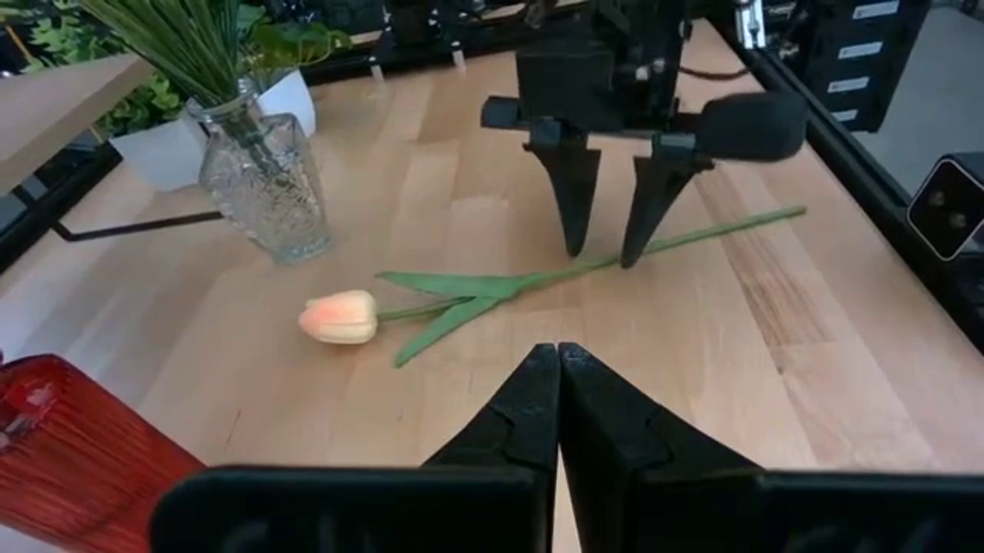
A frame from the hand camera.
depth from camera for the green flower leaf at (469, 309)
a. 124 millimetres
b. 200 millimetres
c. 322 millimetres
c
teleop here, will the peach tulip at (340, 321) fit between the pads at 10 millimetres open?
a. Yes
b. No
b
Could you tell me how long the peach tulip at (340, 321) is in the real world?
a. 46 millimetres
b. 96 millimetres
a
